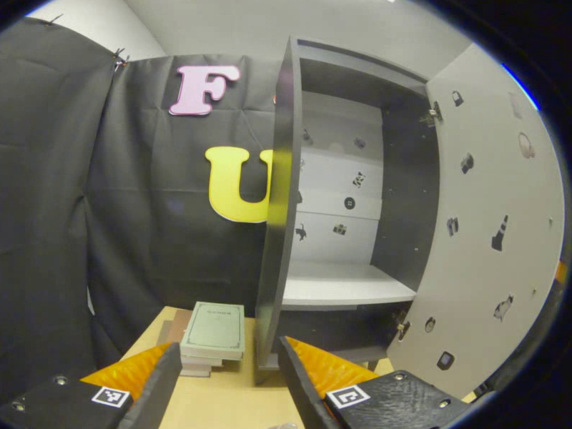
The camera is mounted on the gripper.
the cabinet at column 345, row 184 camera depth	30.8 inches
the spot at pixel column 206, row 274 depth value	35.8 inches
line length the spot at pixel column 343, row 218 to the cabinet at column 345, row 184	5.3 inches
the spot at pixel column 84, row 151 camera range	28.1 inches
the spot at pixel column 84, row 151 / the spot at pixel column 341, row 139 distance	43.9 inches
depth at the spot at pixel column 341, row 139	30.3 inches
the spot at pixel column 317, row 346 z distance from camera	21.2 inches
